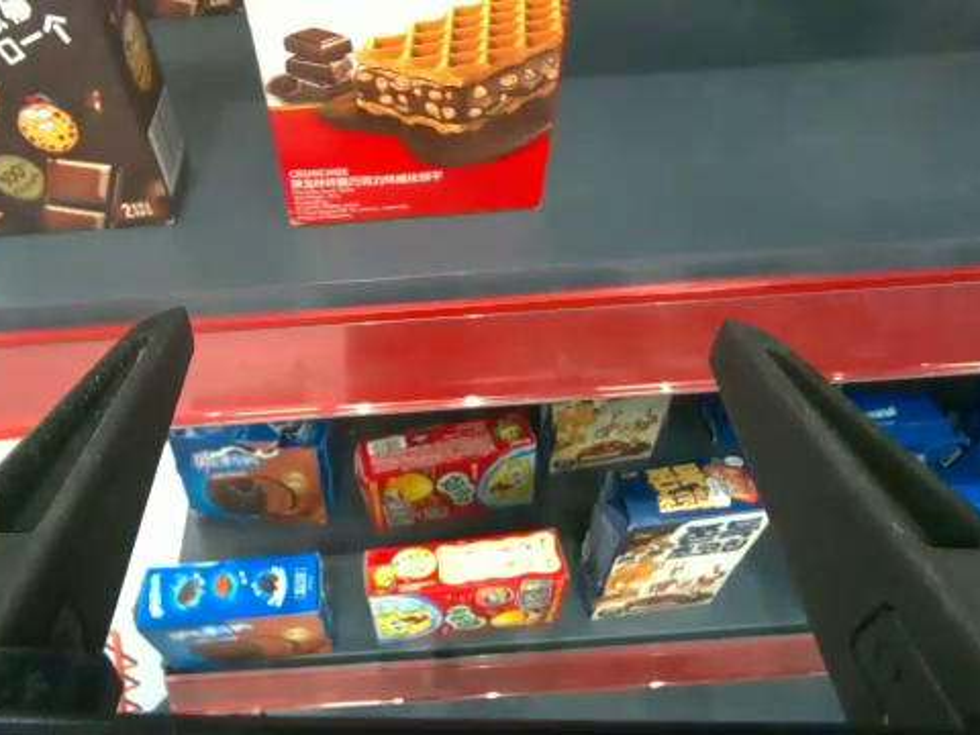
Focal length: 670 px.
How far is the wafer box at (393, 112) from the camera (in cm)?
23.1
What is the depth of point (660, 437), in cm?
60.2
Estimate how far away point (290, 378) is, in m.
0.230
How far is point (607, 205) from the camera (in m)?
0.258
